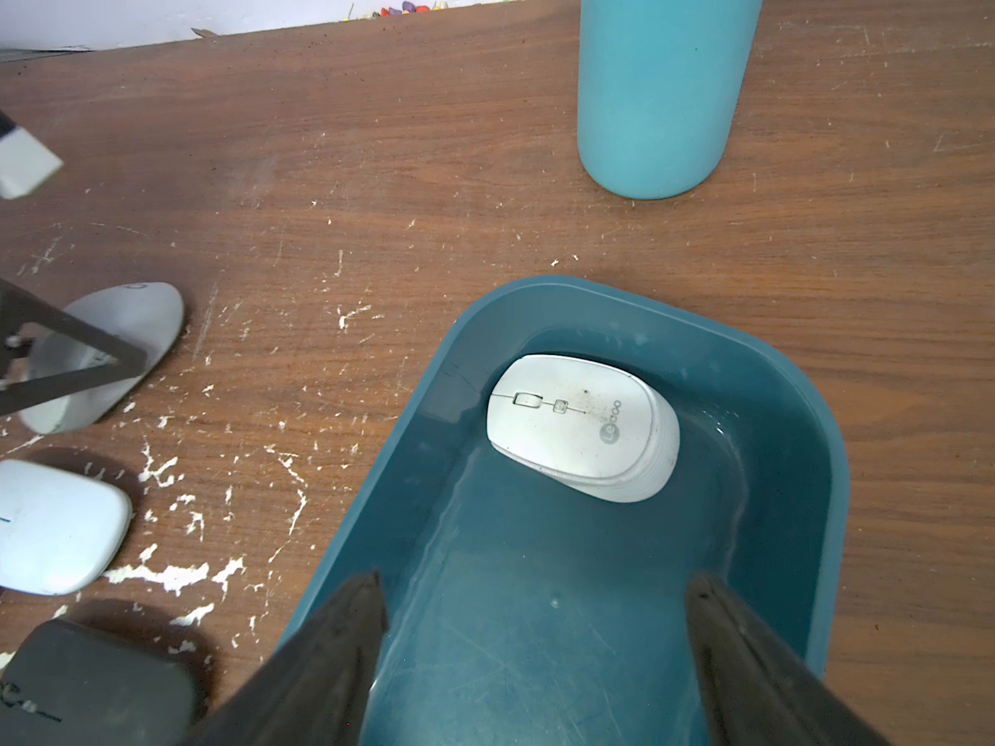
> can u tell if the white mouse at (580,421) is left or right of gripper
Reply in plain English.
In this image, the white mouse at (580,421) sits on the gripper's right.
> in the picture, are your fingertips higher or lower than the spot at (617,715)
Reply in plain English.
In the picture, the fingertips appear higher than the spot at (617,715).
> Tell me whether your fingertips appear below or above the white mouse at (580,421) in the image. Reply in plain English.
The fingertips appear below the white mouse at (580,421) in the image.
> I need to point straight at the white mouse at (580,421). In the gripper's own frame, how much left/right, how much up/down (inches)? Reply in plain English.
In the tool frame, pointing the fingers straight at the white mouse at (580,421) calls for a shift of 1 in to the right and 1 in down.
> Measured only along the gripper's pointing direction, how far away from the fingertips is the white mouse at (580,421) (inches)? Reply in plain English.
The along-axis distance from the fingertips to the white mouse at (580,421) works out to 4 in.
